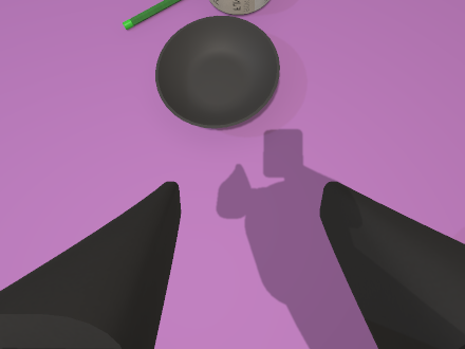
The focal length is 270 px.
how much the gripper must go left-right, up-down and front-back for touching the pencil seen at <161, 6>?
In gripper coordinates, the offset from the fingertips to the pencil seen at <161, 6> is 8.7 cm to the left, 8.1 cm up and 29.6 cm forward.
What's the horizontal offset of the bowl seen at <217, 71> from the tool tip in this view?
With respect to the gripper tips, the lateral displacement of the bowl seen at <217, 71> is 1.7 cm to the left.
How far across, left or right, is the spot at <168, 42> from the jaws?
The lateral offset of the spot at <168, 42> from the gripper fingertips is 7.0 cm to the left.
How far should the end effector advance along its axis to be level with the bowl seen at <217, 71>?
Moving straight along its axis, the tool tip reaches the level of the bowl seen at <217, 71> after 23.8 cm.
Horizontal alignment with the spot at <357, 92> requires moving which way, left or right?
Relative to the end effector, the spot at <357, 92> falls on the right.
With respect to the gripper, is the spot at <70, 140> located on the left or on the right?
In the photo, the spot at <70, 140> is found to the left of the gripper.
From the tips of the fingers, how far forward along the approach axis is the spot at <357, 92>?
For the fingertips to be even with the spot at <357, 92>, the arm must advance 21.2 cm.
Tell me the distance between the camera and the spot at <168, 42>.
Looking through the camera, the spot at <168, 42> is about 29.5 cm away.
